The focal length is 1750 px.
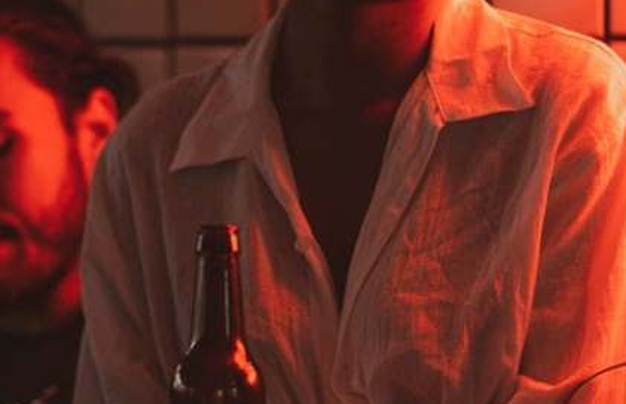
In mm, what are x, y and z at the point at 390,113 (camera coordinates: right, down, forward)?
(90, -103, 2053)

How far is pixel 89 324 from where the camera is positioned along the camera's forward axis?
7.06 feet

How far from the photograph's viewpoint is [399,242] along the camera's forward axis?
1.97 m

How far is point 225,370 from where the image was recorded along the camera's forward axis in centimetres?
176

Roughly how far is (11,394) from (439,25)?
918 mm

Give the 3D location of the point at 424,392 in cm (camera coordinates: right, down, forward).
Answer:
(12, 21, 195)

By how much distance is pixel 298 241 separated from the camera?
2.01 meters

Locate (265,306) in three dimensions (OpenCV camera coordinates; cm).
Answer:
(-5, 12, 202)

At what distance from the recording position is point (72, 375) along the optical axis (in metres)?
2.52

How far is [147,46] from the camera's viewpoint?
9.16 feet

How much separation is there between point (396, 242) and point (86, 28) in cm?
102

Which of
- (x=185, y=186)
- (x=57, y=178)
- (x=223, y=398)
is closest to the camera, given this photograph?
(x=223, y=398)

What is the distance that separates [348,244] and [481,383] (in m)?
0.23

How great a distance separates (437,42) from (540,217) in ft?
0.85

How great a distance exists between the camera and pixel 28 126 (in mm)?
2577

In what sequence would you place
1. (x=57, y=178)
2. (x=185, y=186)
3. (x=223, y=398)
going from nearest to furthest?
1. (x=223, y=398)
2. (x=185, y=186)
3. (x=57, y=178)

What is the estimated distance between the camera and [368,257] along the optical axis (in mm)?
1963

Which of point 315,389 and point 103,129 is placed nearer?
point 315,389

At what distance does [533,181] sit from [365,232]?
0.20m

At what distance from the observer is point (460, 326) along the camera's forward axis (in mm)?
1935

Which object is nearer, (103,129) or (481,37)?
(481,37)

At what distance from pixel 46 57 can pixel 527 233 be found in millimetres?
982
